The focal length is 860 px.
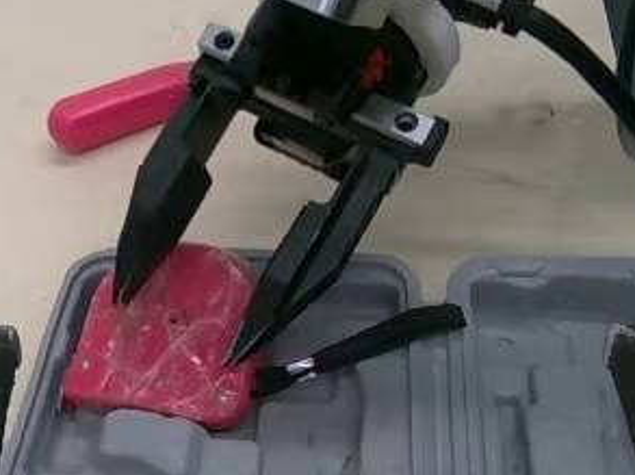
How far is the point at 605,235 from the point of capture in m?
0.31

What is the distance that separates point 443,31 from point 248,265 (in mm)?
93

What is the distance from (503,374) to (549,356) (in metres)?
0.02

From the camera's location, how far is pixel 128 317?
26.7 cm

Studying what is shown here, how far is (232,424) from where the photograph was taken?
0.828 feet

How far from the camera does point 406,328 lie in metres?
0.26

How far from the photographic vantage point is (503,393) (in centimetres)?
25.0

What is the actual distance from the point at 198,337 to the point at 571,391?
110 millimetres

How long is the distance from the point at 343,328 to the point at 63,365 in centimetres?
9.1

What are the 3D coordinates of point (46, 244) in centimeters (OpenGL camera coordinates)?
(-10.5, -0.3, -32.1)

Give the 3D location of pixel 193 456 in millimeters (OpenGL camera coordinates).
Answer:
(-36, -63, -242)

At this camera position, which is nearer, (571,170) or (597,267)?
(597,267)

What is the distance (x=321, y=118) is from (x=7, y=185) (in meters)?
0.16

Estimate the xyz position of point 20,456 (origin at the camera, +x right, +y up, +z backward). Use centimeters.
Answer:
(-8.7, -6.4, -24.1)

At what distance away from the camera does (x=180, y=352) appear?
0.26 meters

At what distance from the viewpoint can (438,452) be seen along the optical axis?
23.6 cm

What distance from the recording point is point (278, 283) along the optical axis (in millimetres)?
246

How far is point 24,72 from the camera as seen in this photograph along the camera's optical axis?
1.313 ft

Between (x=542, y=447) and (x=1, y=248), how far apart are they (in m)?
0.21

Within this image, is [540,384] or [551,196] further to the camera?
[551,196]
